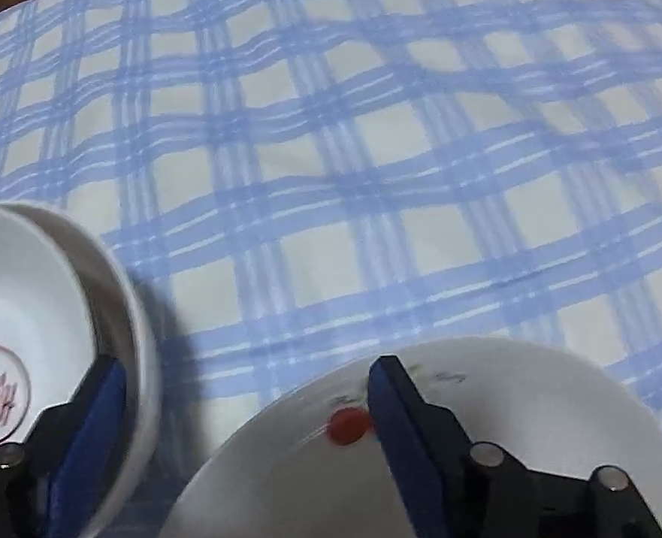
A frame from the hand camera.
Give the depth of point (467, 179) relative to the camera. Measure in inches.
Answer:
7.7 inches
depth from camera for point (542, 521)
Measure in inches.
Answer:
2.8 inches
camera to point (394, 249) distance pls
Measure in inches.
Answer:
7.3 inches
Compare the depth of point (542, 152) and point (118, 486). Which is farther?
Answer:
Point (542, 152)
